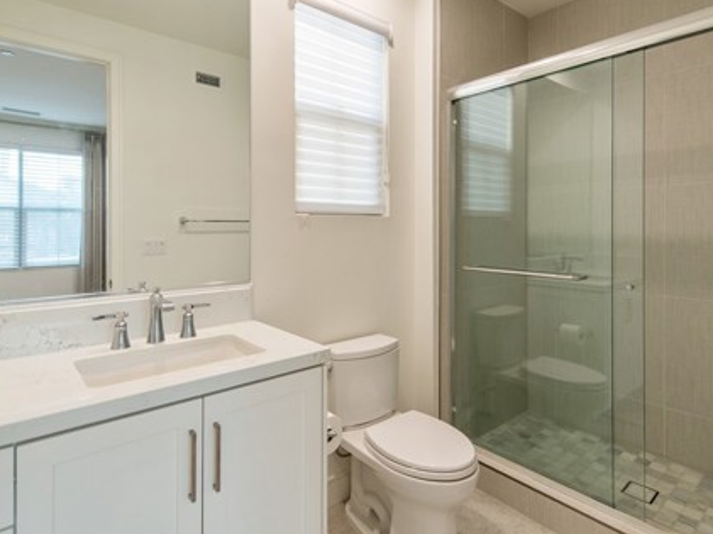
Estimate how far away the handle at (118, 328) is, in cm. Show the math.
Opposite edges: (92, 320), (127, 320)
Actual size ~ 10.9 cm
Size in pixels = 127 - 92 = 35 px
Focal length ~ 420 px
Distance = focal length * actual size / size in pixels = 420 * 10.9 / 35 = 130.8 cm
